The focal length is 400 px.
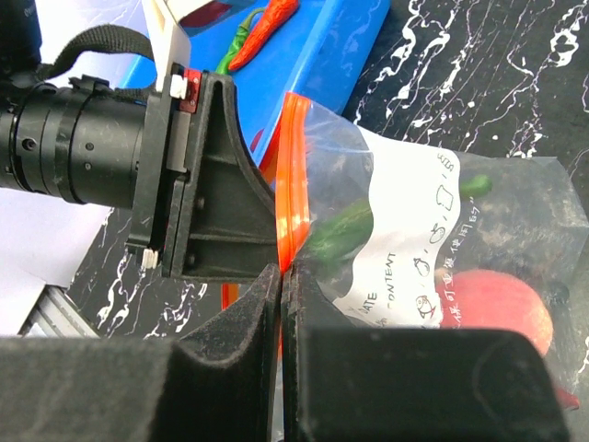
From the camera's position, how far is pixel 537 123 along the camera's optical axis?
368 mm

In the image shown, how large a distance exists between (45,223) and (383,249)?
0.652 m

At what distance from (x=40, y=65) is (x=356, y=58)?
0.363m

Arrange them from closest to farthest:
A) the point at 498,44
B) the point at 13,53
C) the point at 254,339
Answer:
the point at 254,339
the point at 13,53
the point at 498,44

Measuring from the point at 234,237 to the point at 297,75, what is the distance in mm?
225

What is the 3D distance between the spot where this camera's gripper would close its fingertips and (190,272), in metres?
0.071

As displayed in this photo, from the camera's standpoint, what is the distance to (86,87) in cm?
19.7

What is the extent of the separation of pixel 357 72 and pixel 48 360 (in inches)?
19.69

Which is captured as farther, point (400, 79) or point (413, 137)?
point (400, 79)

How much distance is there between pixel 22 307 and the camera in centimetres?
67.0

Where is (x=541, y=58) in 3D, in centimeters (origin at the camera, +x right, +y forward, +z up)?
(24.6, 38.7, 16.1)

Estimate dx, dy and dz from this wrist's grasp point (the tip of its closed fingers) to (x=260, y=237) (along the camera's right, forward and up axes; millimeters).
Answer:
(-14, 60, 10)

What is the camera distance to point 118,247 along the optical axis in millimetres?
632

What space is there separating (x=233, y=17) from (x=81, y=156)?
0.529 metres

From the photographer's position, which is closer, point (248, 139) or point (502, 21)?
point (502, 21)

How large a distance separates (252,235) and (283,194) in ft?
0.233

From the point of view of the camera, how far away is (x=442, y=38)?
0.456m

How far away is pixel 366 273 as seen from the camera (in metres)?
0.165

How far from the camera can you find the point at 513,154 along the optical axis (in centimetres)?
37.1

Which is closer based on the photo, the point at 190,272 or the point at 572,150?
the point at 190,272

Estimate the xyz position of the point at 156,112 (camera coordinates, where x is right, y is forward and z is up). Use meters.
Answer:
(-0.060, 0.177, 0.047)

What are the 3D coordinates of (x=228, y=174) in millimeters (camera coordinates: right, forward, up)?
(-32, 200, 23)

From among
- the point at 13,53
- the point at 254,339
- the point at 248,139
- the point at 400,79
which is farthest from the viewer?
the point at 248,139

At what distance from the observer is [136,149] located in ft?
0.624

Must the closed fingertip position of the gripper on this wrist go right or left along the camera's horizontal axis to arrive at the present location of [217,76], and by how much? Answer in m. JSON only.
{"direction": "left", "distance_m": 0.031}

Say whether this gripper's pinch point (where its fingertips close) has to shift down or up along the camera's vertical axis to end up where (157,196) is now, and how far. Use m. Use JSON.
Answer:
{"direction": "up", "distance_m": 0.030}

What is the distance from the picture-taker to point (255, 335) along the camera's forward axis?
0.082m
